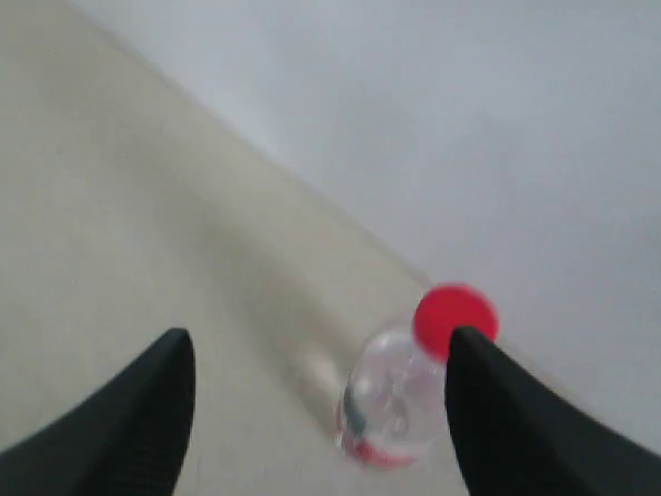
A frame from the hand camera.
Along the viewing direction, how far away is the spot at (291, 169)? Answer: 52.7 cm
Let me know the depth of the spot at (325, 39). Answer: 37.0 cm
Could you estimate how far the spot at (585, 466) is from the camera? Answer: 7.0 cm
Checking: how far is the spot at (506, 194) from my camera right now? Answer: 33.6 cm
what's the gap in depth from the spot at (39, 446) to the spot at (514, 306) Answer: 33.4 cm
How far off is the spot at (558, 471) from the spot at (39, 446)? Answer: 6.6 cm
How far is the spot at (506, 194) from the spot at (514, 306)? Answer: 10.8 cm
